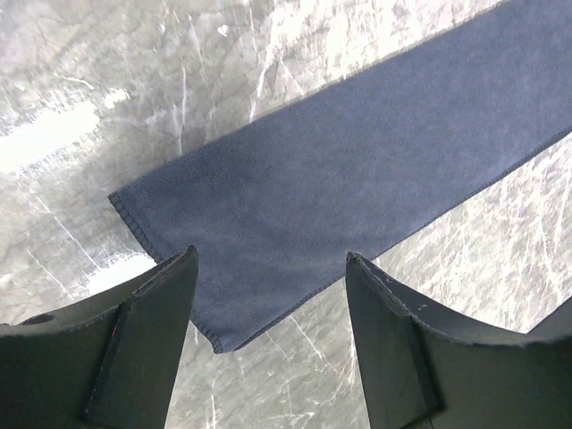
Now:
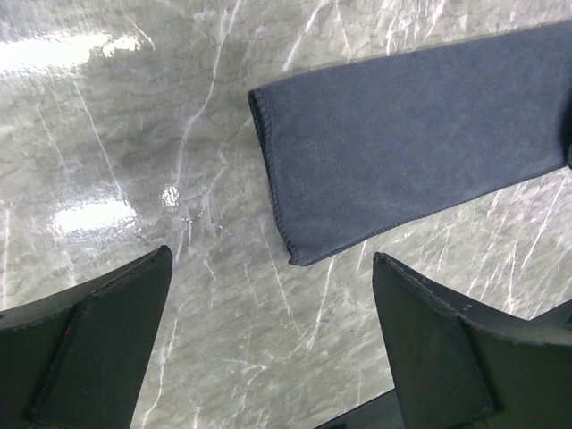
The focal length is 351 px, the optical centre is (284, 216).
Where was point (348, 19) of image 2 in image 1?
[297, 70]
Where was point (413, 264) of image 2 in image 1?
[435, 273]
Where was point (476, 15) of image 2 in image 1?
[428, 19]
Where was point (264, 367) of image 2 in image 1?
[311, 414]
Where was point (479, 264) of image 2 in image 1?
[507, 252]
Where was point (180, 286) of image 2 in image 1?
[207, 364]
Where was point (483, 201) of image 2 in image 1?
[492, 191]
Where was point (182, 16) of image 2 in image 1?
[136, 125]
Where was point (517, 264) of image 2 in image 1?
[549, 239]
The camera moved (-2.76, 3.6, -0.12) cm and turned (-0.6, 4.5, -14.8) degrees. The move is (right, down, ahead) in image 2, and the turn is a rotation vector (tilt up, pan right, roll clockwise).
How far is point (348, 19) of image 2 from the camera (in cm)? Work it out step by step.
Match in image 1: (297, 70)
Lens distortion: small
With the camera's turn undone = (297, 70) rotated by (0.6, -4.5, 14.8) degrees = (307, 71)
Disparity in y = 71 - 19 = 52 px
Pixels from centre = 71 - 216 = -145 px
Depth = (focal length × move down - pixels from centre × move ahead) / disparity = (351 × 3.6 - (-145) × (-0.12)) / 52 = (1263.6 - 17.4) / 52 = 1246.2 / 52 = 24.0 cm
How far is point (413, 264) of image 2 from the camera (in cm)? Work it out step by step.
Match in image 1: (435, 273)
Lens distortion: small
With the camera's turn undone = (435, 273) rotated by (0.6, -4.5, 14.8) degrees = (385, 300)
Disparity in y = 300 - 264 = 36 px
Pixels from centre = 300 - 216 = 84 px
Depth = (focal length × move down - pixels from centre × move ahead) / disparity = (351 × 3.6 - 84 × (-0.12)) / 36 = (1263.6 - (-10.08)) / 36 = 1273.68 / 36 = 35.4 cm
